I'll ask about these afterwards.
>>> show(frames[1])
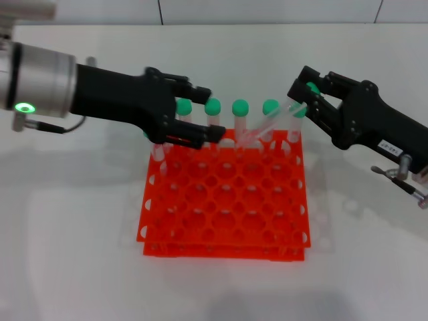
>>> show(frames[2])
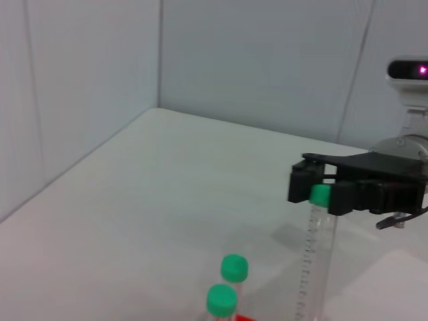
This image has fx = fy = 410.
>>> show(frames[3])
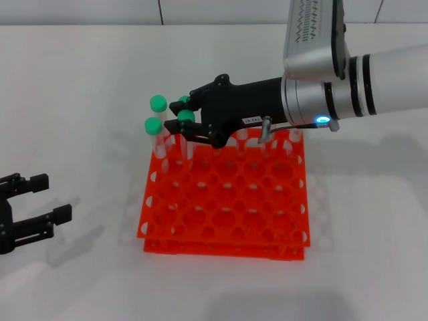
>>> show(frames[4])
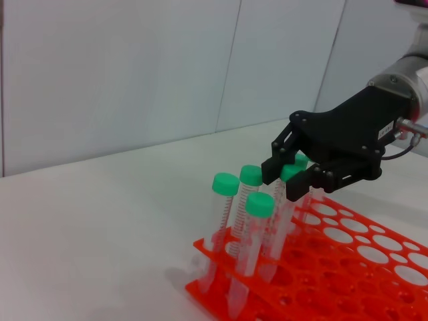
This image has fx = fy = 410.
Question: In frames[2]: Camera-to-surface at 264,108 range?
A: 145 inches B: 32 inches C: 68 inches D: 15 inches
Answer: B

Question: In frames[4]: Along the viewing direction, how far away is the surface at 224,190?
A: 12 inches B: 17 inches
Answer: A

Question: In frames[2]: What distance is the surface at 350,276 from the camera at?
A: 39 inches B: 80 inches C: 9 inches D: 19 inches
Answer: D

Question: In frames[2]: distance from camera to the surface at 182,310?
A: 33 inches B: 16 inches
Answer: B

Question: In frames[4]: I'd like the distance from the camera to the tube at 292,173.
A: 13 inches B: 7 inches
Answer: A

